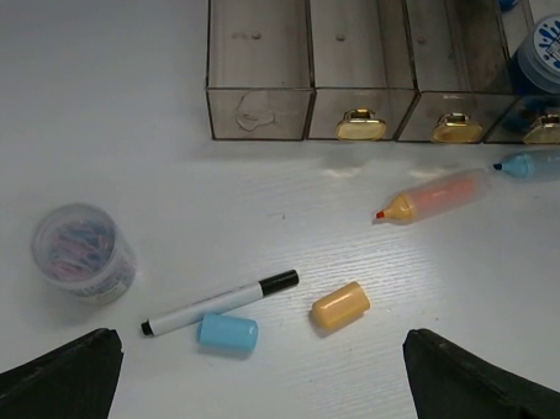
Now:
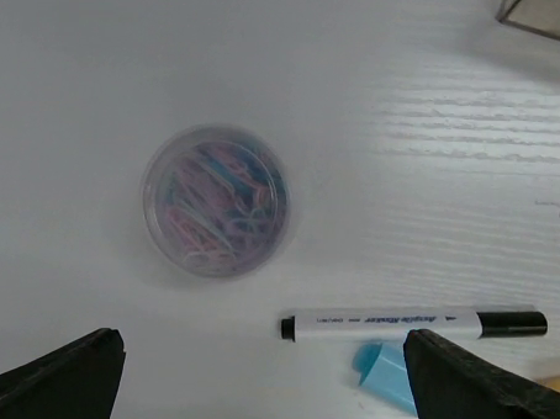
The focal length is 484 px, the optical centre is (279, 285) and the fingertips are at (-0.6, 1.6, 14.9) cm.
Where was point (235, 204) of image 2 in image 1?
[89, 248]
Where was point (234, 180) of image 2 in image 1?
[85, 236]
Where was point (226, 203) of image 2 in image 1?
[83, 250]
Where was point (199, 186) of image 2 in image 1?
[66, 246]
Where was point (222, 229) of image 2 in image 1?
[84, 262]
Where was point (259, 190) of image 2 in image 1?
[101, 236]
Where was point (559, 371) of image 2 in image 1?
[320, 300]
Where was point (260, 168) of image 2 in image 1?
[100, 226]
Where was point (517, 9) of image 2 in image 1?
[215, 130]
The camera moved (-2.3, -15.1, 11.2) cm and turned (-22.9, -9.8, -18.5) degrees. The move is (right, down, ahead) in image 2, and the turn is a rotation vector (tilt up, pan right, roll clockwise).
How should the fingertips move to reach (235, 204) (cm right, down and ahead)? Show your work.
In image 1: (89, 248)
Lens distortion: small
Without the rotation = (89, 248) rotated by (22.9, 9.8, 18.5) degrees = (215, -8)
Shift in y = -8 - 204 = -212 px
Pixels from centre = -8 - 285 = -293 px
Depth = (focal length × move down - pixels from centre × move ahead) / shift = (484 × (-15.1) - (-293) × 11.2) / (-212) = (-7308.4 - (-3281.6)) / (-212) = -4026.8 / (-212) = 19.0 cm
Right of the camera = (x - centre x) × depth / focal length = (235 - 279) × 19.0 / 484 = -1.7 cm
Down from the camera = (y - centre y) × depth / focal length = (204 - 285) × 19.0 / 484 = -3.2 cm
Offset = (right, down, depth) - fingertips = (-1.7, -3.2, 19.0) - (-0.6, 1.6, 14.9) = (-1.1, -4.8, 4.1) cm
Would the fingertips close on that exact spot? no
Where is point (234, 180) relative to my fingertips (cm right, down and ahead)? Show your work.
In image 1: (85, 236)
Lens distortion: small
Without the rotation = (85, 236) rotated by (22.9, 9.8, 18.5) degrees = (214, -24)
Shift in y = -24 - 180 = -204 px
Pixels from centre = -24 - 285 = -309 px
Depth = (focal length × move down - pixels from centre × move ahead) / shift = (484 × (-15.1) - (-309) × 11.2) / (-204) = (-7308.4 - (-3460.8)) / (-204) = -3847.6 / (-204) = 18.9 cm
Right of the camera = (x - centre x) × depth / focal length = (234 - 279) × 18.9 / 484 = -1.8 cm
Down from the camera = (y - centre y) × depth / focal length = (180 - 285) × 18.9 / 484 = -4.1 cm
Offset = (right, down, depth) - fingertips = (-1.8, -4.1, 18.9) - (-0.6, 1.6, 14.9) = (-1.2, -5.7, 4.0) cm
Would the fingertips close on that exact spot? no
